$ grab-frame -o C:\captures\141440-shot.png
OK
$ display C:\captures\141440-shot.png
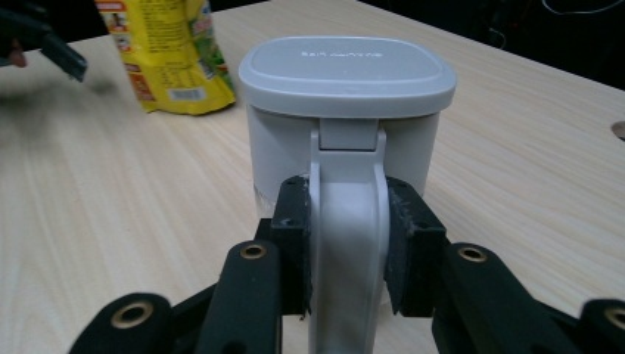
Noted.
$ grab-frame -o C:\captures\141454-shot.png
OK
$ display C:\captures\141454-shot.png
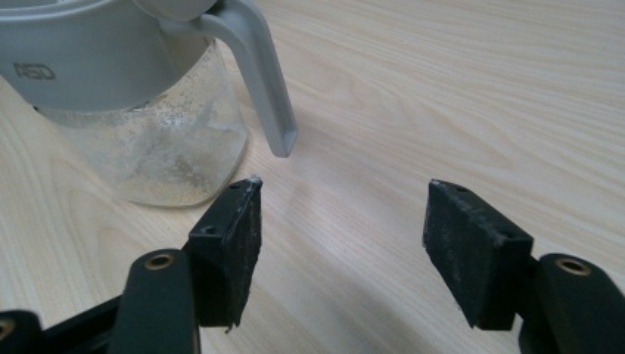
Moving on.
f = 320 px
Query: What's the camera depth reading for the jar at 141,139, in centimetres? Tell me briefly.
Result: The depth is 13.6 cm.
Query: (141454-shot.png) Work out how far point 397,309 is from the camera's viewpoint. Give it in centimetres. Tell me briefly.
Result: That's 12.9 cm.
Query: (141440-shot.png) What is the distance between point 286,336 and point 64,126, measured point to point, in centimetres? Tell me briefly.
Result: It comes to 28.4 cm.
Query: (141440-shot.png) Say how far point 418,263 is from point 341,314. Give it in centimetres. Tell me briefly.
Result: It's about 3.5 cm.
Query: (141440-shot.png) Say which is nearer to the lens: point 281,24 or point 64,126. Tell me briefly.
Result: Point 64,126 is closer to the camera.
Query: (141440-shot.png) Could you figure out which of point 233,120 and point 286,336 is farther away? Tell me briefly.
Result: Point 233,120 is the more distant one.
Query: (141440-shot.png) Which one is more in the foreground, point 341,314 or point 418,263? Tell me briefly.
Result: The nearer one is point 418,263.
